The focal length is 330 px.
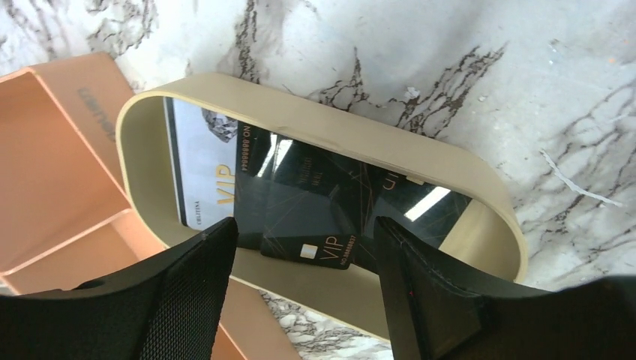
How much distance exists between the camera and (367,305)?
7.17 inches

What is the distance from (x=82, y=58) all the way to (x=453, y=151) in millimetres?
196

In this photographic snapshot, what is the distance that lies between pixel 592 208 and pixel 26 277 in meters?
0.291

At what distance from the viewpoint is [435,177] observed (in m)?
0.115

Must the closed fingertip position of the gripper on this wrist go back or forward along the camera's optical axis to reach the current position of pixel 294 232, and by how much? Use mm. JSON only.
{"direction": "forward", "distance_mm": 31}

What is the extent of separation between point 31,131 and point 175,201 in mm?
97

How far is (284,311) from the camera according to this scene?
0.860 ft

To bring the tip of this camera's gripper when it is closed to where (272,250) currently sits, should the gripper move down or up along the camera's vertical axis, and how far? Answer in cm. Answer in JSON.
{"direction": "down", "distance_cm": 2.0}

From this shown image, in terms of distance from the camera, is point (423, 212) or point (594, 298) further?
point (423, 212)

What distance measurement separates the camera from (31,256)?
17.5 cm

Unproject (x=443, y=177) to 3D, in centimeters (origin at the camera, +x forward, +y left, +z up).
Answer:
(11.6, -4.4, 0.2)

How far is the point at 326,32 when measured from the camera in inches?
5.60

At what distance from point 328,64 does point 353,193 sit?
0.062 meters

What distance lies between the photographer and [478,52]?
0.128 meters

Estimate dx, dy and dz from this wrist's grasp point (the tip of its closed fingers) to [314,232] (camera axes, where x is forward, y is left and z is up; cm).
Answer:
(3.0, -0.4, -0.8)

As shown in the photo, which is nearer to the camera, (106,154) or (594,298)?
(594,298)

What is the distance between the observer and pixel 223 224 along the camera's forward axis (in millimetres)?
130

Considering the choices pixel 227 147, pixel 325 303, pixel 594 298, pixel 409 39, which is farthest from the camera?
pixel 325 303

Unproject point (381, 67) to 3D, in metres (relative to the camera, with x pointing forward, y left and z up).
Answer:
(0.142, -0.026, 0.051)

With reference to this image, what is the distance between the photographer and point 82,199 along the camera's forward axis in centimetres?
21.4

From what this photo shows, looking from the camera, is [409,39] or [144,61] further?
[144,61]

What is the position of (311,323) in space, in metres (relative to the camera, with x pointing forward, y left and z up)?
(0.259, 0.008, -0.112)

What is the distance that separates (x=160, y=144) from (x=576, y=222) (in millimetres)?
211

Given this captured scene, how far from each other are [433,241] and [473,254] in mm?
20

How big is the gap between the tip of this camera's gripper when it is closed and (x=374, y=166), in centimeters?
4.2

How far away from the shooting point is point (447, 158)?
13.0 cm

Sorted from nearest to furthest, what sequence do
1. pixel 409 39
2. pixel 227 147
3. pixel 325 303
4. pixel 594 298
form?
1. pixel 594 298
2. pixel 409 39
3. pixel 227 147
4. pixel 325 303
